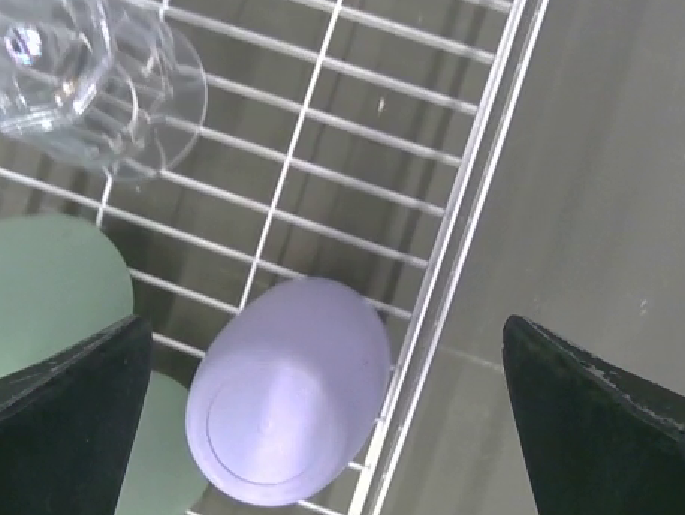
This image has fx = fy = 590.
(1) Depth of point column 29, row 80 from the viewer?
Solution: 207 millimeters
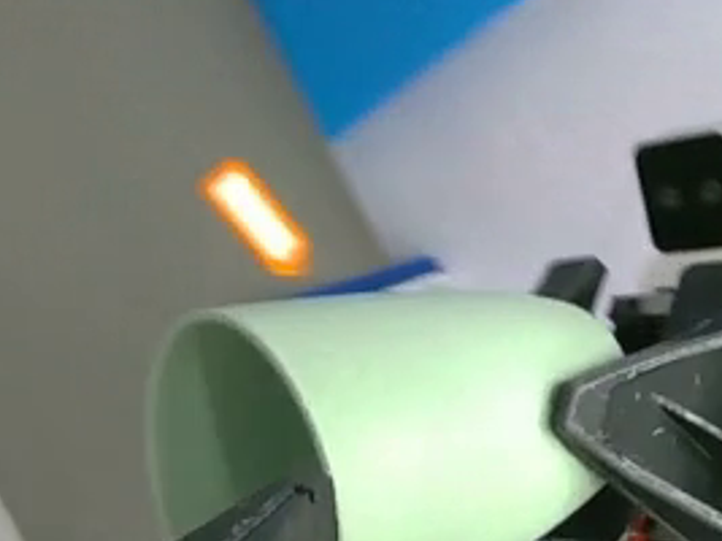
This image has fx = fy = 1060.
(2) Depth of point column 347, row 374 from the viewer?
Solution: 201 millimeters
